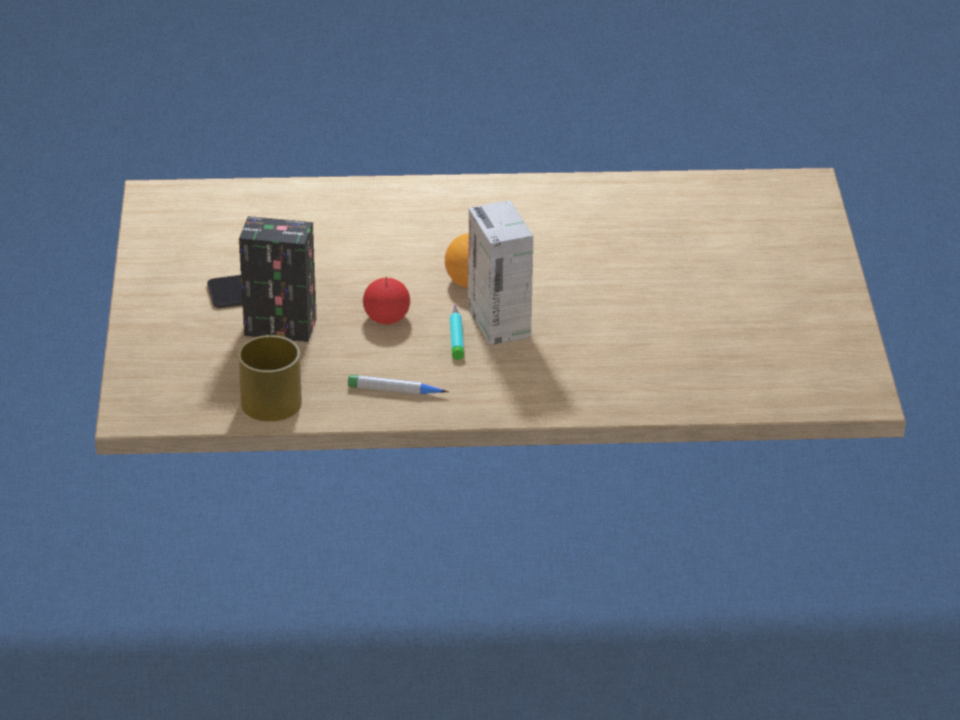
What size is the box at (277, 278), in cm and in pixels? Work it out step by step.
Physical size ≈ 16.2 cm
Edges: (275, 219), (279, 332)
Apparent size = sqrt((279 - 275)^2 + (332 - 219)^2) = 113 px
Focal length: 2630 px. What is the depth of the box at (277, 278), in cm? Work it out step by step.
Depth = focal length * physical size / apparent size = 2630 * 16.2 / 113 = 377.0 cm
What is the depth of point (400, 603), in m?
4.350
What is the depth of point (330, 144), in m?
5.502
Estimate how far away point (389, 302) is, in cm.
363.4
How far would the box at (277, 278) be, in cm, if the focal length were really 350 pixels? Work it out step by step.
Depth = focal length * physical size / apparent size = 350 * 16.2 / 113 = 50.2 cm
